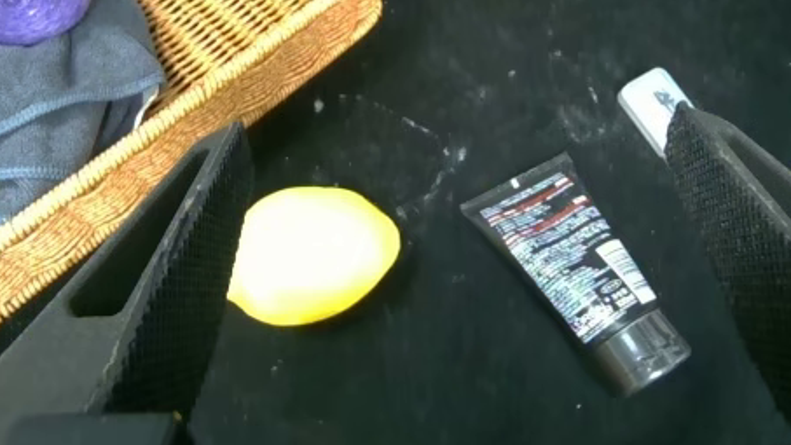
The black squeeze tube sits 12.6 in from the camera.
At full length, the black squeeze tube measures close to 5.1 in.
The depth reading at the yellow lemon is 10.2 in.
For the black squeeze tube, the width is 2.1 in.
